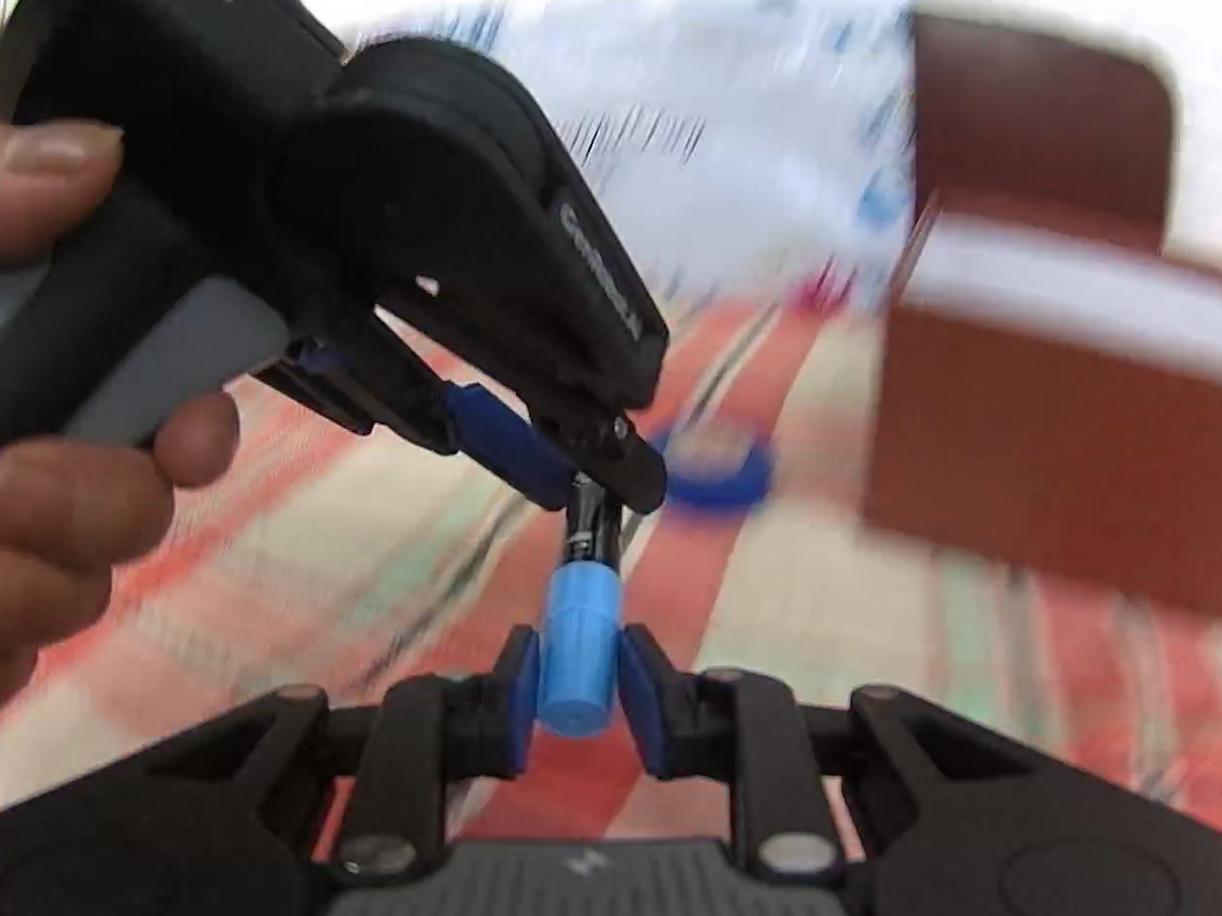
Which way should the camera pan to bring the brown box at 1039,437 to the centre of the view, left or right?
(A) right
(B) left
(A) right
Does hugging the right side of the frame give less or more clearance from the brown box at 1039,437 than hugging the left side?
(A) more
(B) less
(B) less
